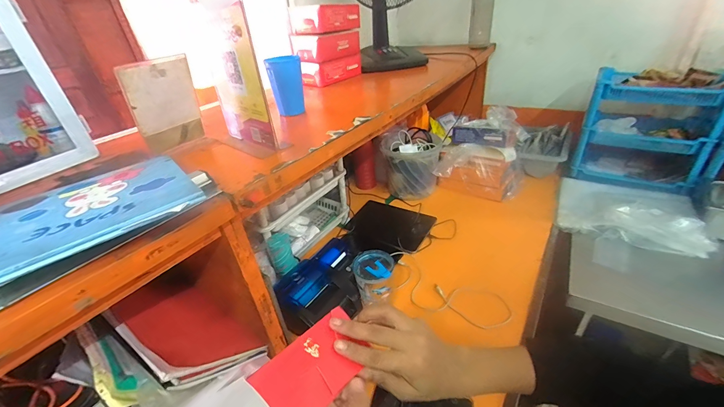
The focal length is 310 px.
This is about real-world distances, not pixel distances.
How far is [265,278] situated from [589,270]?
0.766m

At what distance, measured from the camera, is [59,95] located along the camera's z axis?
0.488 metres

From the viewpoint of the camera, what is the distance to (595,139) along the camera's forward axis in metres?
0.973

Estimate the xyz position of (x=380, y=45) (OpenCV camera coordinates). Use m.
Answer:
(0.066, -0.560, 1.087)

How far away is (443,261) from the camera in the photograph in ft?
2.806

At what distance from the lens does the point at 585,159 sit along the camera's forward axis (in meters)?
1.054

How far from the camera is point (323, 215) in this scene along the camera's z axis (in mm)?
1029

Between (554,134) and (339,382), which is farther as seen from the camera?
(554,134)

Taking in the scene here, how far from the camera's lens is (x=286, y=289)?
2.198 feet

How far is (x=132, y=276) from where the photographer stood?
32.1 cm

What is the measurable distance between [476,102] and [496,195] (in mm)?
461

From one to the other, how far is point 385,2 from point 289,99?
0.602 m

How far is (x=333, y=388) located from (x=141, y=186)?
0.310m

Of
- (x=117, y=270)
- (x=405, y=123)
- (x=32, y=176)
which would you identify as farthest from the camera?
(x=405, y=123)

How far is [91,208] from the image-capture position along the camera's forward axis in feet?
1.070

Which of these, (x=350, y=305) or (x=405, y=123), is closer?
(x=350, y=305)

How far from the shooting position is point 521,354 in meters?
0.347

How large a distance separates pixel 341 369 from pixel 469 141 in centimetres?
92.9

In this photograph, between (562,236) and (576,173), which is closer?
(562,236)

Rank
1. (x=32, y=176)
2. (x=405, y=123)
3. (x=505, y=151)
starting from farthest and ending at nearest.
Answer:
(x=405, y=123), (x=505, y=151), (x=32, y=176)

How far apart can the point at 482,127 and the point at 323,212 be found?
608 mm

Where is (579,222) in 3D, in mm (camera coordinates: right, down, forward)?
(593, 51, 838)

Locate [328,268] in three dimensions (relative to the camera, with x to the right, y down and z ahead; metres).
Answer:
(-0.079, 0.154, 0.726)
